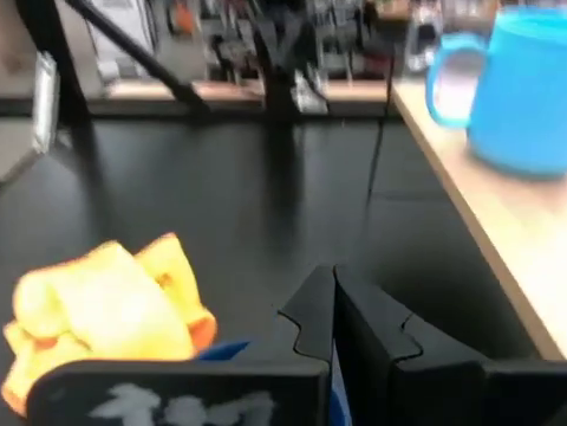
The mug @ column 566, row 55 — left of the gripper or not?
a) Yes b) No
b
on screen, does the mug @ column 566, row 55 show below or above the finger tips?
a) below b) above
b
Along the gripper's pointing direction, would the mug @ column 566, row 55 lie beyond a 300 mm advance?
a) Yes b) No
b
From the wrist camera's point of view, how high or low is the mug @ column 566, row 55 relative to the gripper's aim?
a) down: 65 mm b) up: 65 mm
b
